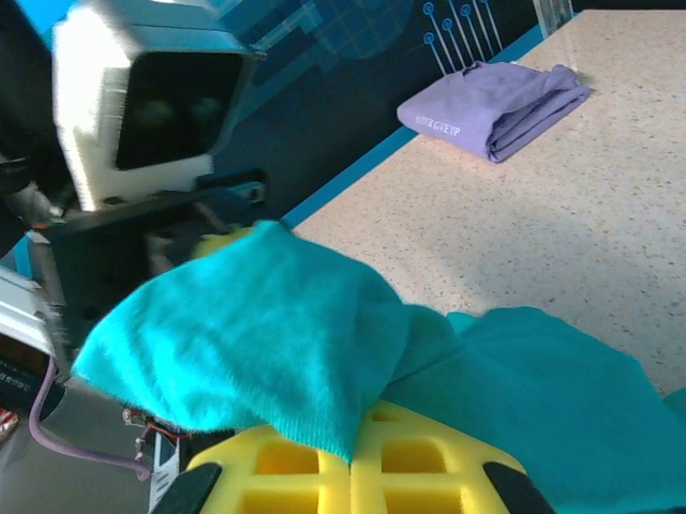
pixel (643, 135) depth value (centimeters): 42.9
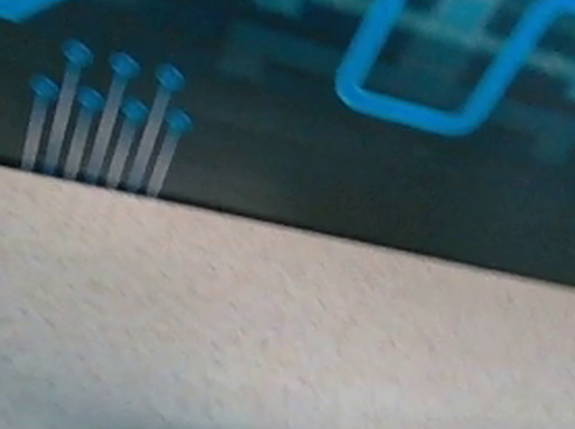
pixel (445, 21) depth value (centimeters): 62.2
